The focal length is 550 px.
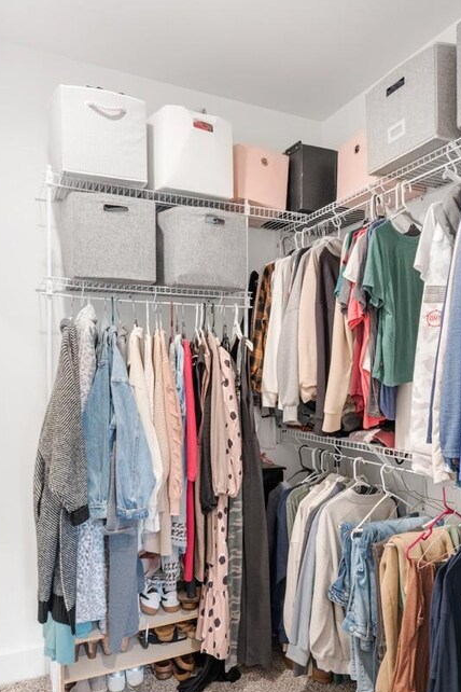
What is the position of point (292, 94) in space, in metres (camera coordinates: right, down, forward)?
(0.31, -1.28, 2.90)

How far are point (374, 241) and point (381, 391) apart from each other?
52 centimetres

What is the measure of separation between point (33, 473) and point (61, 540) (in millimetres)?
424

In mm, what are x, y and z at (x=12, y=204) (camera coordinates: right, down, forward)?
(-967, -623, 2430)

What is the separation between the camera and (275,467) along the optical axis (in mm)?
2820

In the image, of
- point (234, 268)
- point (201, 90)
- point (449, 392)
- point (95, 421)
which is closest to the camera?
point (449, 392)

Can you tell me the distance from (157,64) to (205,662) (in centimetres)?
270

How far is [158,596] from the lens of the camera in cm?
227

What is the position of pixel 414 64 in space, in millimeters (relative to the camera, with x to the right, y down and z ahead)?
(636, -975, 2001)

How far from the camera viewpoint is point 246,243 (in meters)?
2.47

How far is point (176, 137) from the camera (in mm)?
2335

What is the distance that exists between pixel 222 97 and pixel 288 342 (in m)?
1.44

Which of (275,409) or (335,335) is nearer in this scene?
(335,335)

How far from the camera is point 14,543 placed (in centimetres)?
235

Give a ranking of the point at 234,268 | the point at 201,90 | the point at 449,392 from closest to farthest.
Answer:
1. the point at 449,392
2. the point at 234,268
3. the point at 201,90

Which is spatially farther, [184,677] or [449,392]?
[184,677]

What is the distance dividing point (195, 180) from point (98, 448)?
1192 millimetres

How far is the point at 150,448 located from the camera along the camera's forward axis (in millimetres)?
2084

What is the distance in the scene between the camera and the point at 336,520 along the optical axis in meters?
2.19

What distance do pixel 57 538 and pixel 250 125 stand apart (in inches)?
89.3

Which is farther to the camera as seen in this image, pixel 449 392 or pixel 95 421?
pixel 95 421

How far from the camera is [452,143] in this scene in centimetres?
189

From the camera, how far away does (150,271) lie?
2248 millimetres
